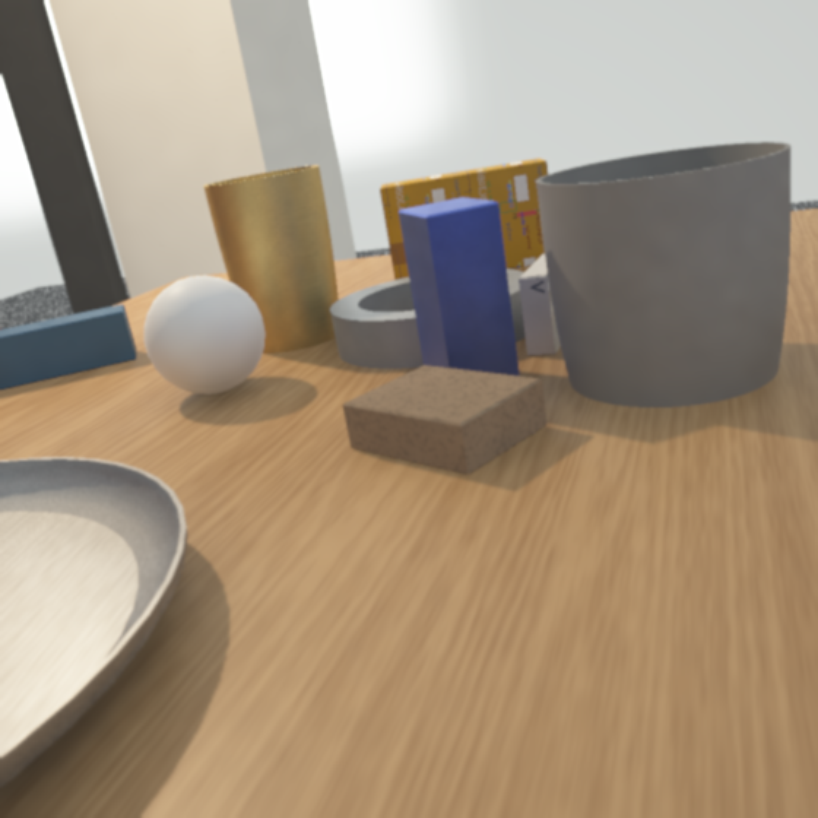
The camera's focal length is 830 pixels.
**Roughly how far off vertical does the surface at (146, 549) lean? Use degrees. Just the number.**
68

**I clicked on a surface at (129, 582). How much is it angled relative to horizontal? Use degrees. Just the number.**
0

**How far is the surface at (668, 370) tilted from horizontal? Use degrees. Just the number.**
84

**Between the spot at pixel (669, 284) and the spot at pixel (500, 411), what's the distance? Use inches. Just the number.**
3

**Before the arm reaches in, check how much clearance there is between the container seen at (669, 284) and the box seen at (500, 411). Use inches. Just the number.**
1

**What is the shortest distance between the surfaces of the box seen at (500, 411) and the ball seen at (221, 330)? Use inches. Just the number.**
4

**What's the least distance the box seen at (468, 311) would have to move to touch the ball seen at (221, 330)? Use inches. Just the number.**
3

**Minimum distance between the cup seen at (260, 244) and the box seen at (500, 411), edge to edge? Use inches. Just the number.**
6

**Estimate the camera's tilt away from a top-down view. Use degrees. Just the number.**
71

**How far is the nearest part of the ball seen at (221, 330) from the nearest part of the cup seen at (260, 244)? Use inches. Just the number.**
1

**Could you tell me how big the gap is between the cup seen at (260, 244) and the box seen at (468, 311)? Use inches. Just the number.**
4

